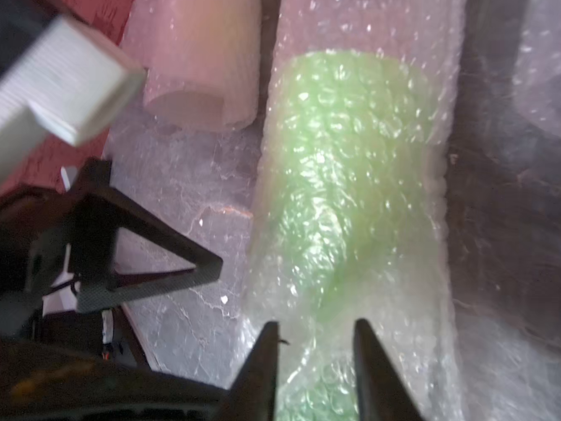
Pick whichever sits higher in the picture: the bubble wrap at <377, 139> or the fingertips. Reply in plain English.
The bubble wrap at <377, 139> is higher in the picture.
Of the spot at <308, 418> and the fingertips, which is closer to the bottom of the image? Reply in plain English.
The spot at <308, 418> is nearer the bottom of the image than the fingertips.
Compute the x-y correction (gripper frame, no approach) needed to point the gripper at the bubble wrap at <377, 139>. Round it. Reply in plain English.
Go 3 centimeters right and 5 centimeters up.
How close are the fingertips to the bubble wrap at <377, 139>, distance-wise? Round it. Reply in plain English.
The bubble wrap at <377, 139> is 8 centimeters away.
